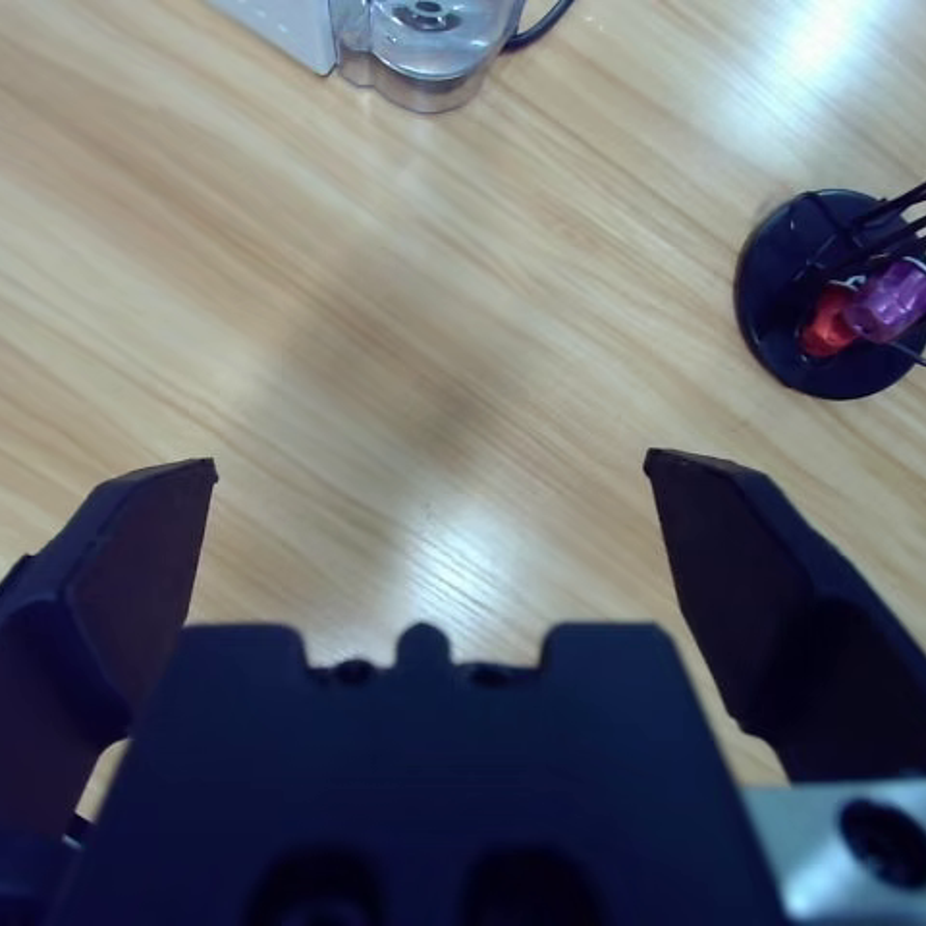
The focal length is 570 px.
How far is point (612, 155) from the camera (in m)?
0.30
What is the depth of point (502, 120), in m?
0.30
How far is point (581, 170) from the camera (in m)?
0.30
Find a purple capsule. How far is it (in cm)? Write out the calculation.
Position in the image: (903, 294)
Endpoints: (877, 276), (909, 326)
Size in the image = √((909 - 877)² + (326 - 276)²) = 59 px
Physical size ≈ 2.5 cm
Distance = focal length · physical size / size in the image = 570 · 2.5 / 59 = 24.2 cm
